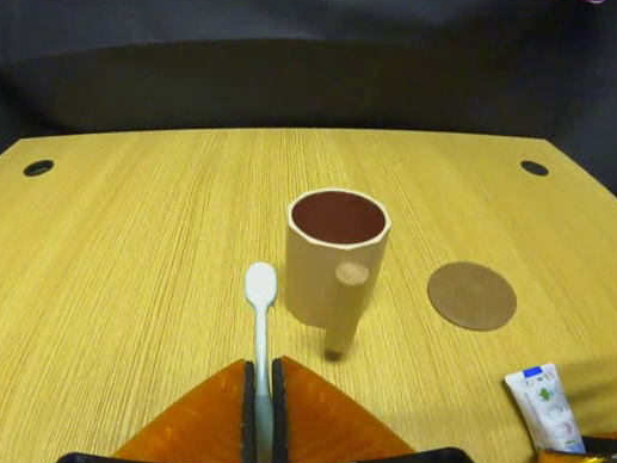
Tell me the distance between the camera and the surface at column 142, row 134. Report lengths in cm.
57.3 cm

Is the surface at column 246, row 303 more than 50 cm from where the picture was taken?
no

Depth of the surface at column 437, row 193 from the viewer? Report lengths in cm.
46.9 cm

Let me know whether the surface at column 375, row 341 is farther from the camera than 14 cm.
yes

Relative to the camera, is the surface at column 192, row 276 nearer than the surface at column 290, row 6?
yes

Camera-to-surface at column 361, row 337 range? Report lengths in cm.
29.3 cm

